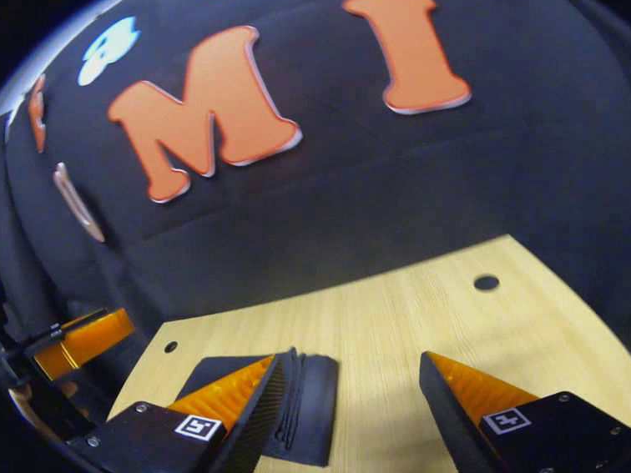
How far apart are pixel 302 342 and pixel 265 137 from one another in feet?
1.468

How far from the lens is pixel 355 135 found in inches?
16.82

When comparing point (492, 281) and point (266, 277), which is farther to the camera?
point (266, 277)

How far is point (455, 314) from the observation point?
1.288ft

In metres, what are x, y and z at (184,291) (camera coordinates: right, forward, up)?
(-0.389, 0.700, -0.176)

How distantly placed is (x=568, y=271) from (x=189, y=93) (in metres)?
1.013

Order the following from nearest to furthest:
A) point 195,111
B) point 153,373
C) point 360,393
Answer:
point 360,393 → point 195,111 → point 153,373

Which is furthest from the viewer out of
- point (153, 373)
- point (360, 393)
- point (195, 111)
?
point (153, 373)

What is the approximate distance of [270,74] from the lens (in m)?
0.374

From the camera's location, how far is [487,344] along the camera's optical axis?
30.6 centimetres

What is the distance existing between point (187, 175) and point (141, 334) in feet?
2.672

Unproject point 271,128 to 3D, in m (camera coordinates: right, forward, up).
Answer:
(-0.080, 0.428, 0.214)

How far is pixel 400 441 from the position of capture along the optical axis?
0.745 ft

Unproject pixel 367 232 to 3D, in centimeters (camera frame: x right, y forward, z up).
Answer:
(10.7, 54.0, 1.0)

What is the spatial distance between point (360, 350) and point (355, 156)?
387 mm

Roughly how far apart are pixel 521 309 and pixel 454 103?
0.419 meters

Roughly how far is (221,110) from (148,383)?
0.766m

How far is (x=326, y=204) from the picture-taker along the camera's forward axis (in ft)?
1.675

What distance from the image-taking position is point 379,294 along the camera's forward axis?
0.540 meters

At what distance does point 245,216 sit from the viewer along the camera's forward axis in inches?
21.16

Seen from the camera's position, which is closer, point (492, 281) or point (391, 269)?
point (492, 281)

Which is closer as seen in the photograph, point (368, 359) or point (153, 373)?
point (368, 359)

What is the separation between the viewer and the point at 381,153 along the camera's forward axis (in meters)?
0.442
